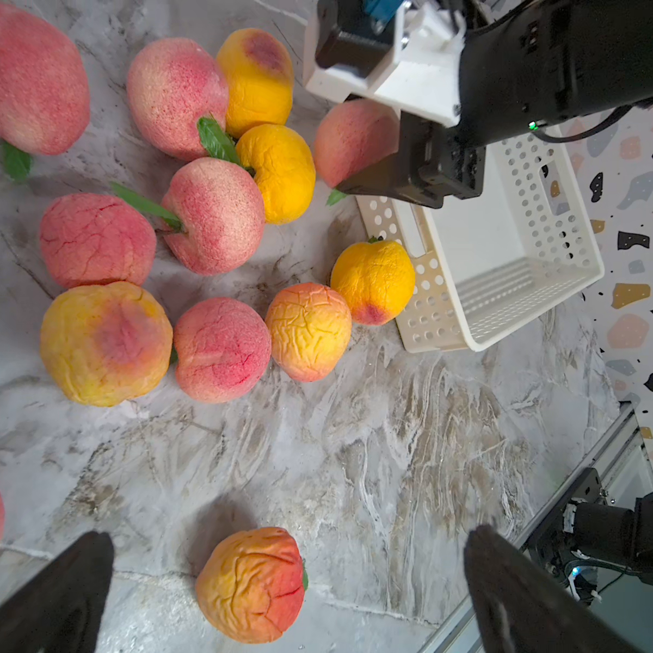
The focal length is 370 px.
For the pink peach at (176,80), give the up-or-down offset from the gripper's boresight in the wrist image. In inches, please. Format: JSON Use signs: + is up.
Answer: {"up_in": 4.8}
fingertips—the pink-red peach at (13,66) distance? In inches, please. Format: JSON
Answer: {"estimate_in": 10.0}
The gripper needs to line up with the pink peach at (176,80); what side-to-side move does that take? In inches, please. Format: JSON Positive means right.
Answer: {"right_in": -2.8}
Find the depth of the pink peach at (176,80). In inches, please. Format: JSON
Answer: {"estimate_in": 9.3}
